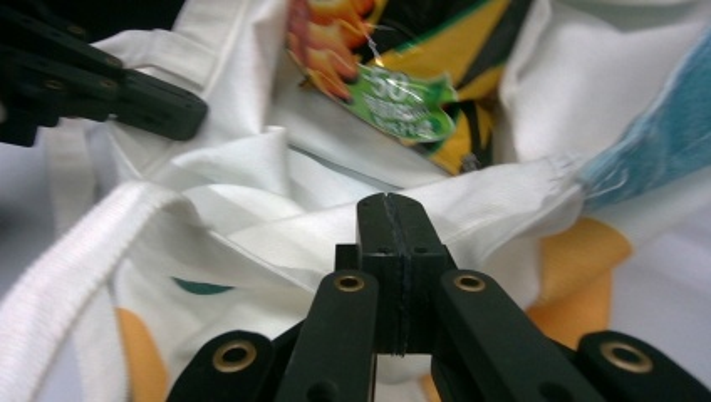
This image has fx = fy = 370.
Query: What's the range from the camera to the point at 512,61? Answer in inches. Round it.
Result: 6 inches.
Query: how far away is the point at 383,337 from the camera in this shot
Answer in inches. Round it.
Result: 3 inches.
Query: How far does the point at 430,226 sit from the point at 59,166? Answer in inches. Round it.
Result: 10 inches.
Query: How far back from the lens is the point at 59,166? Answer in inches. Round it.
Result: 9 inches.
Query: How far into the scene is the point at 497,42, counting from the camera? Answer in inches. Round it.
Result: 6 inches.
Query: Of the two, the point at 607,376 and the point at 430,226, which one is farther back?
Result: The point at 430,226.
